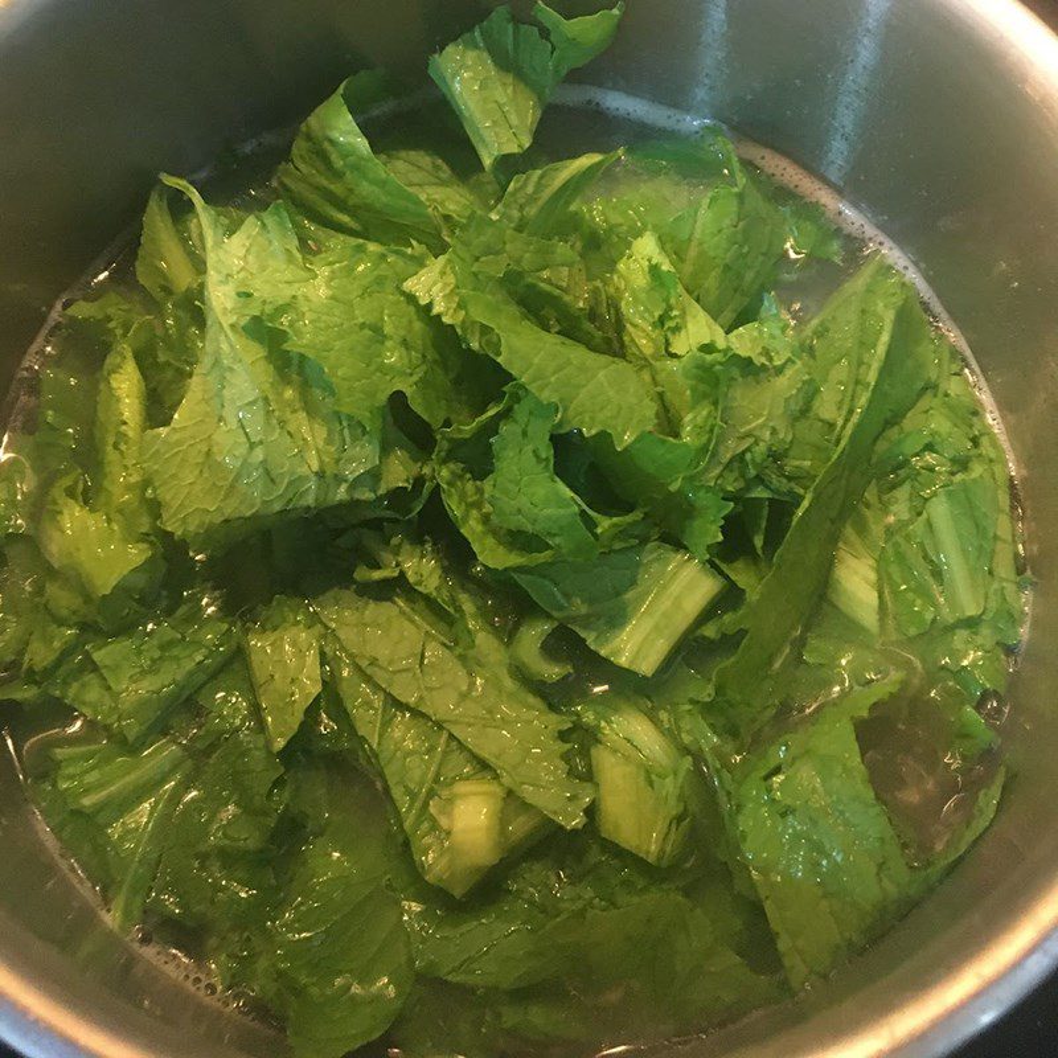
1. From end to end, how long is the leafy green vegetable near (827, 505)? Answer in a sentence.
Taking its longest dimension, the leafy green vegetable near (827, 505) measures about 0.095 meters.
